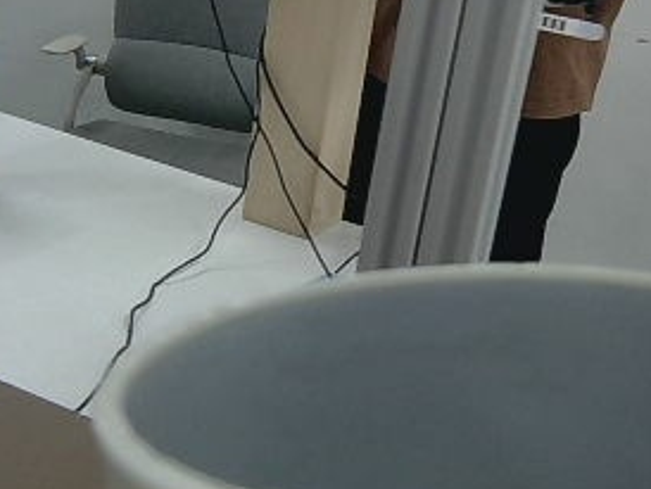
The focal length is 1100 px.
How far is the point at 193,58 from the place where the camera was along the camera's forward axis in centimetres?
257.8

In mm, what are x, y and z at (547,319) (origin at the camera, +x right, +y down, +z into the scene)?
(35, 12, 172)

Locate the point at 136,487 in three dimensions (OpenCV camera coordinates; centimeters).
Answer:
(-2.0, 2.5, 11.9)

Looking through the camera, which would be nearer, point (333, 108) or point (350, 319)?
point (350, 319)

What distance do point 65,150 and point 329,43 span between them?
1.439 feet

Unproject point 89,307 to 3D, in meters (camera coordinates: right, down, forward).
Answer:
(-0.229, 0.060, 1.094)

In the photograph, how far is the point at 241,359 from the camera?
0.542 ft

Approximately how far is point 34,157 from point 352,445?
4.412 feet

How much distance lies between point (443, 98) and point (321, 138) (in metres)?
0.77

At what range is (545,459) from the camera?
17.7 centimetres

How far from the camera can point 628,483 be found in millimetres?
172

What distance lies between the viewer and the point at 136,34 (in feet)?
8.57

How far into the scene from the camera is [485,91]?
1.668ft

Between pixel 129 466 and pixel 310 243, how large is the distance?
1.19m

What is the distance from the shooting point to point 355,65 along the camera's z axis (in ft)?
4.25

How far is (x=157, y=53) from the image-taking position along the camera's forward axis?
257.6 centimetres

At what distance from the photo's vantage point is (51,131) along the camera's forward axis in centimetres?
156.1

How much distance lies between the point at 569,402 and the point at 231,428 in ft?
0.17
